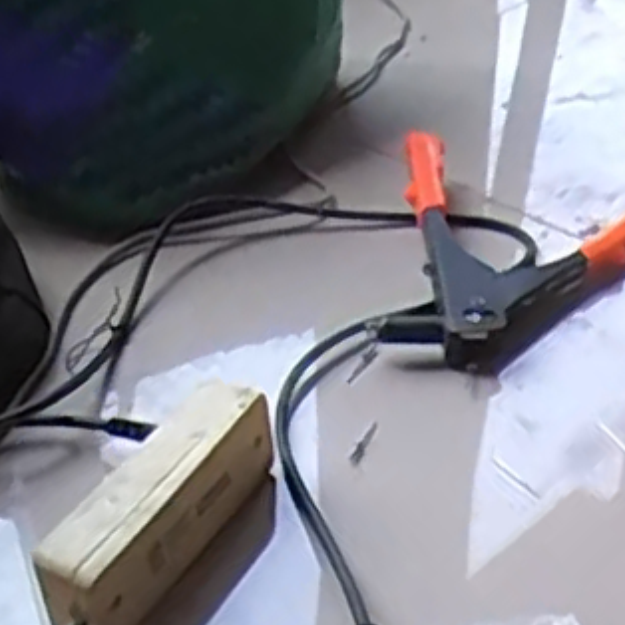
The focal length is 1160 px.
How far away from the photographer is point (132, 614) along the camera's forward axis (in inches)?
22.20

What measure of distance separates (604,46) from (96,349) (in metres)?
0.686

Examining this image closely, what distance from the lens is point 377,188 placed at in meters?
0.925

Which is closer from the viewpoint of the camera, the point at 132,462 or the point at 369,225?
the point at 132,462

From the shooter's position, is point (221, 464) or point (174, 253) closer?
point (221, 464)

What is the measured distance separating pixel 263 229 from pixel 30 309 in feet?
0.677

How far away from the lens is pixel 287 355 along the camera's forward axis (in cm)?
86.0

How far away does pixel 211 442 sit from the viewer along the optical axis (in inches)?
23.66

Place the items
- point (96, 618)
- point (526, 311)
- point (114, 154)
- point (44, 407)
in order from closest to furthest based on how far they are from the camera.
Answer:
point (96, 618), point (44, 407), point (526, 311), point (114, 154)

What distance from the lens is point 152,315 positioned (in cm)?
81.0

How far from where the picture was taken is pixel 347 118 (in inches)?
44.09

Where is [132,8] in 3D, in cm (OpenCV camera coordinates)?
(-13.4, -22.6, 85.8)

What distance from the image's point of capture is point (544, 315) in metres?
0.777

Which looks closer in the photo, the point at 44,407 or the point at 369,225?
the point at 44,407

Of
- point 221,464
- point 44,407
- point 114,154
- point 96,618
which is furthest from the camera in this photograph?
point 114,154

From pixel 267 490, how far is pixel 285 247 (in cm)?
26.4

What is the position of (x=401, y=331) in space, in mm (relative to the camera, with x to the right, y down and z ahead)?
(56, 12, 740)

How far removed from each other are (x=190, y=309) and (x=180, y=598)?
0.272 m

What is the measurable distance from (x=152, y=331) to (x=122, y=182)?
0.125 m

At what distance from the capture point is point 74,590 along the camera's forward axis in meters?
0.540

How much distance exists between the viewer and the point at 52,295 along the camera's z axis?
0.811m

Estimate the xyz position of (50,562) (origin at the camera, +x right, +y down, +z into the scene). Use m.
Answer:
(-0.124, 0.118, 0.540)

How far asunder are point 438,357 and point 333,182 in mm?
240
